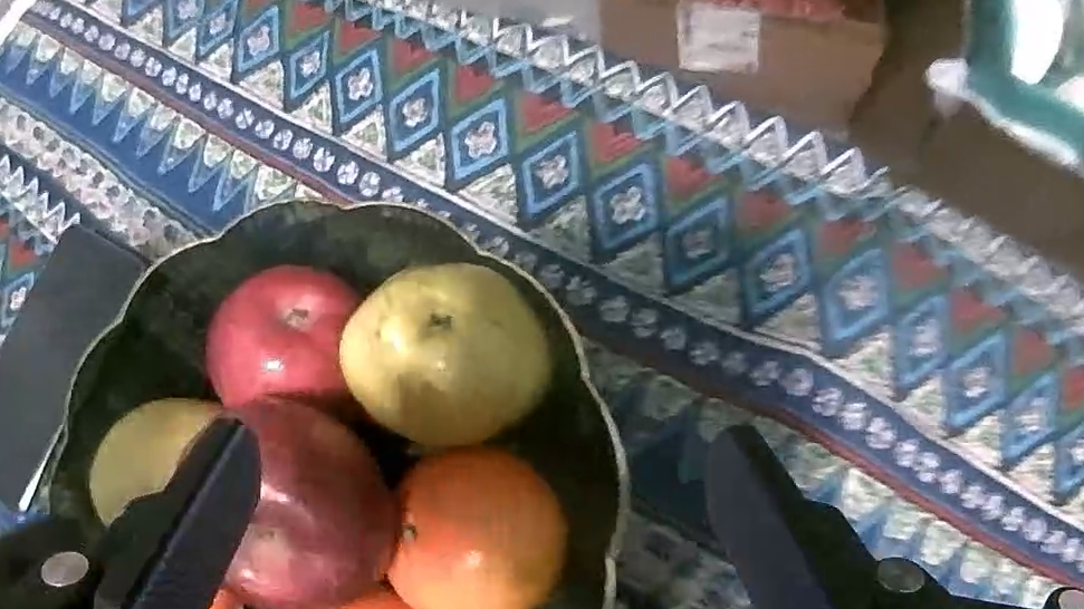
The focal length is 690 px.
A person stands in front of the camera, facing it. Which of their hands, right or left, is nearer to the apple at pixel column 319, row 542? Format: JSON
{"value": "right"}
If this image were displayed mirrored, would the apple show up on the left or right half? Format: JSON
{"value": "right"}
